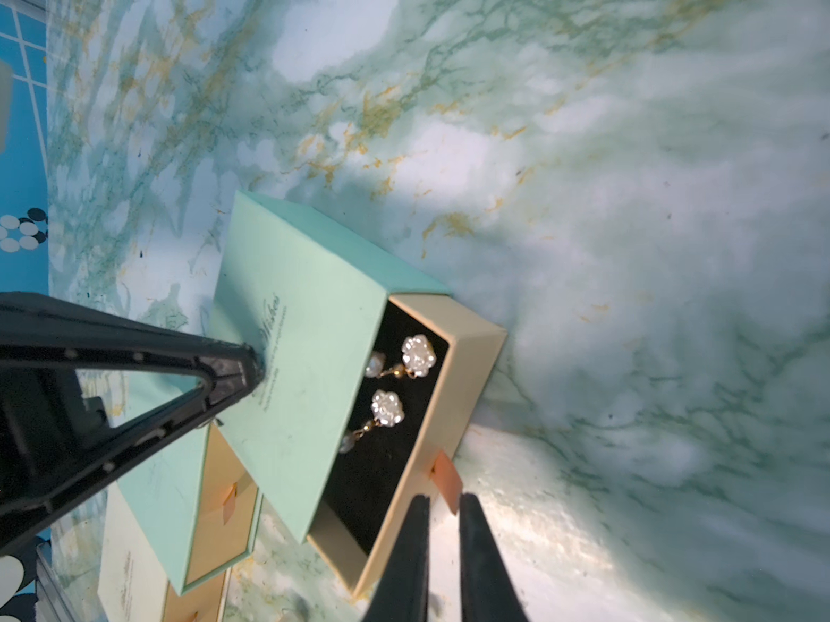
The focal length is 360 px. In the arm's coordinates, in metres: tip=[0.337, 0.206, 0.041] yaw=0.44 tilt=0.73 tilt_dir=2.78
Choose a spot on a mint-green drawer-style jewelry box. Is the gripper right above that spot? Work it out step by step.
Mint-green drawer-style jewelry box: at (315, 297)
Where the gripper would land: (482, 476)
Error right in the picture ≈ -0.043 m
Error up in the picture ≈ 0.056 m
Picture right, in the arm's axes = (cos(yaw), sin(yaw)) = (cos(0.44), sin(0.44)) = (0.905, 0.426)
Picture up, in the arm's axes = (-sin(yaw), cos(yaw)) = (-0.426, 0.905)
Move = error right * picture right + error up * picture up = -0.043 * (0.905, 0.426) + 0.056 * (-0.426, 0.905) = (-0.063, 0.032) m
New position = tip + move = (0.337, 0.206) + (-0.063, 0.032) = (0.274, 0.238) m
Length of the move = sqrt((-0.063)^2 + 0.032^2) = 0.071 m
Lined up (within 0.02 m)? 0.071 >= 0.02, so no
